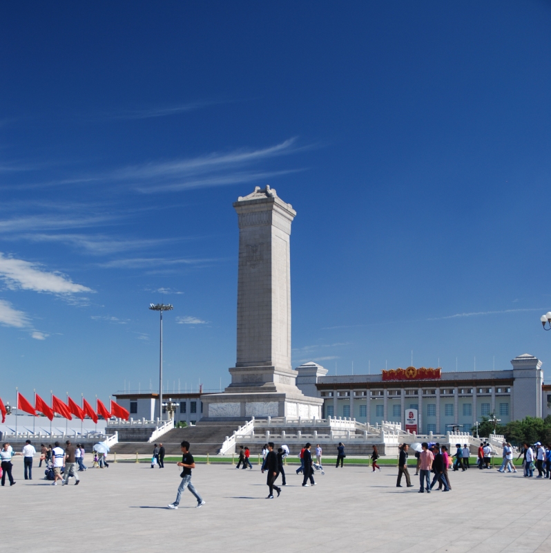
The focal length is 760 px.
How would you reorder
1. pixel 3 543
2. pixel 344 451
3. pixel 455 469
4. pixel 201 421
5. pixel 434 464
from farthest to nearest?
pixel 201 421 > pixel 344 451 > pixel 455 469 > pixel 434 464 > pixel 3 543

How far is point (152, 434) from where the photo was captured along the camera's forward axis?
58.8 meters

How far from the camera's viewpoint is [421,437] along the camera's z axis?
54.6 meters

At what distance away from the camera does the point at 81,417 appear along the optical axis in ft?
213

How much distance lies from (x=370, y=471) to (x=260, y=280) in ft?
105

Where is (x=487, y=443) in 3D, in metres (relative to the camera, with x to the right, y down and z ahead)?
(12.00, 9.46, 42.94)

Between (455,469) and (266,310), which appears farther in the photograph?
(266,310)

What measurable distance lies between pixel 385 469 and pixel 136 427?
28.2 metres

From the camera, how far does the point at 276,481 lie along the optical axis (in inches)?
1166

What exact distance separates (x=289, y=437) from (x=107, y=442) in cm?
1377

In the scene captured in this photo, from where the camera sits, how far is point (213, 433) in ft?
189

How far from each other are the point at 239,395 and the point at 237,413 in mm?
1532

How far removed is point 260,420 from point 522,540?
45720mm

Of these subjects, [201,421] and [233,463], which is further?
[201,421]

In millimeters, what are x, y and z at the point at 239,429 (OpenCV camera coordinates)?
(-2680, 11308, 55969)

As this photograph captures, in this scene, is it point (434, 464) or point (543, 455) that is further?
point (543, 455)

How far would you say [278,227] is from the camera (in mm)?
68562

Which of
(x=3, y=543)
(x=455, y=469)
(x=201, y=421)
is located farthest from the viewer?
(x=201, y=421)

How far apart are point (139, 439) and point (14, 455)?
30.5 feet

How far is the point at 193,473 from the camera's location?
35000mm

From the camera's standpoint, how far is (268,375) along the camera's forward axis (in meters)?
64.8

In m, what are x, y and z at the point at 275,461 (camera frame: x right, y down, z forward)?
(-0.01, 5.42, 22.20)

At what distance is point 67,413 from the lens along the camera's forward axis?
2547 inches
